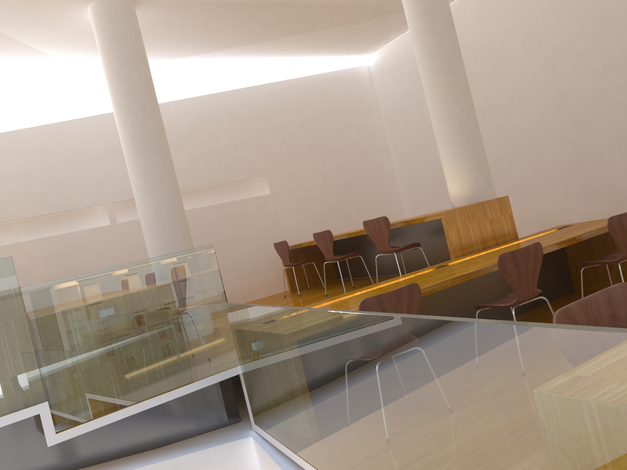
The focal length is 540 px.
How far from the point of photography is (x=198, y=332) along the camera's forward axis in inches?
128

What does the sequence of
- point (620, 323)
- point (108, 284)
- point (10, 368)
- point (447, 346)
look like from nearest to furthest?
point (447, 346) < point (620, 323) < point (10, 368) < point (108, 284)

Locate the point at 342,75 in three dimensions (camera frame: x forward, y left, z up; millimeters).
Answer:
(8474, -454, 2489)

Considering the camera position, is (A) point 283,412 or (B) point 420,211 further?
(B) point 420,211

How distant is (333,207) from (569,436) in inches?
279

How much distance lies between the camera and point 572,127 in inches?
235

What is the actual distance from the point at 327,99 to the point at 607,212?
13.9 ft

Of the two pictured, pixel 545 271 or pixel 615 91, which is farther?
pixel 615 91

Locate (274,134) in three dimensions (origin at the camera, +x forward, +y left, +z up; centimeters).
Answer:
(780, 57, 145)

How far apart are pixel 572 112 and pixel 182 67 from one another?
15.7ft

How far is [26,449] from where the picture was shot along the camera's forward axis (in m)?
2.92

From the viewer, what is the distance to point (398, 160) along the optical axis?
28.2 ft

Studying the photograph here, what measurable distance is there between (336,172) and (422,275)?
4.69 m

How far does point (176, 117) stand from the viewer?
23.4 ft

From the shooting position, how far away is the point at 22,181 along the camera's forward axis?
245 inches

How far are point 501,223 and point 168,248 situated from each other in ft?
9.76

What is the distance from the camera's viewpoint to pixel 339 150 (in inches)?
327

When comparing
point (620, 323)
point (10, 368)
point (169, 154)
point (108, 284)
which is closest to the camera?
point (620, 323)

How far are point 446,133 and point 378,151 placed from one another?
136 inches

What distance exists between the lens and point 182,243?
5.09m

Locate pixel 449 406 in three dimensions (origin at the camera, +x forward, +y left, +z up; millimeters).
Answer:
(1438, -359, -455)

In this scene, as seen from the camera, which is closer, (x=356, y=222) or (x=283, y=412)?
(x=283, y=412)

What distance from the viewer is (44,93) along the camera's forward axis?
6538 mm
